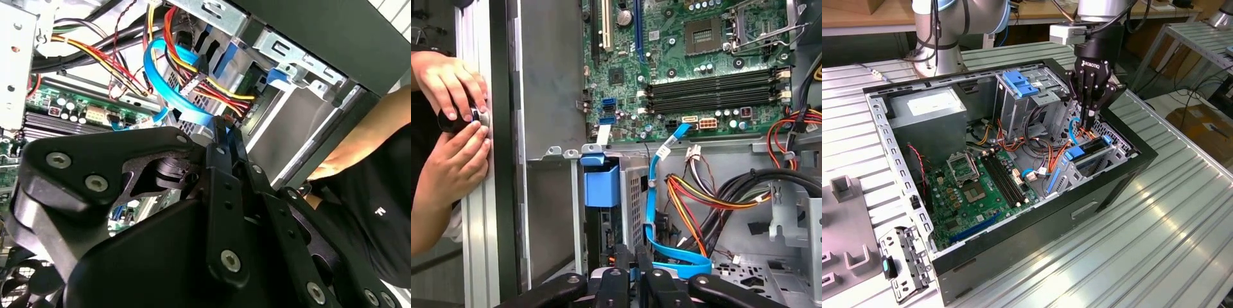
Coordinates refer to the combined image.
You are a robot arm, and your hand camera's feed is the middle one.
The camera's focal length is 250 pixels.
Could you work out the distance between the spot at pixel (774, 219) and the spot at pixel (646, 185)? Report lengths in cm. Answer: 12.4 cm
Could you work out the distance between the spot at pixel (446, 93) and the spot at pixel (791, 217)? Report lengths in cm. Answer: 48.1 cm
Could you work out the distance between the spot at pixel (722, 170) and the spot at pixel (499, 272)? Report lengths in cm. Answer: 25.3 cm
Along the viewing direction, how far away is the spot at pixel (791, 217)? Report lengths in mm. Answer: 231 mm
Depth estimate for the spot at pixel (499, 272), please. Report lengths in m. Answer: 0.206 m
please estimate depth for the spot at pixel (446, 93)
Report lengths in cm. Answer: 39.2 cm
